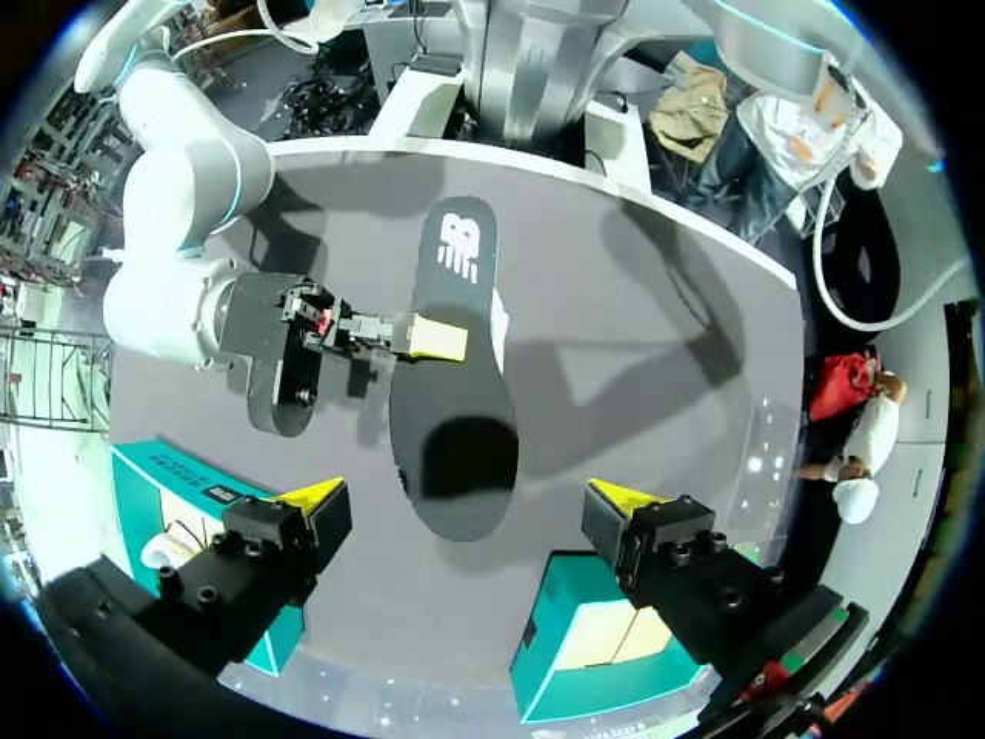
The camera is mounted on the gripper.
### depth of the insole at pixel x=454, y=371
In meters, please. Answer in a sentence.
The z-distance from the camera to the insole at pixel x=454, y=371 is 0.222 meters.

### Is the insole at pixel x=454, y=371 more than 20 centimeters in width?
no

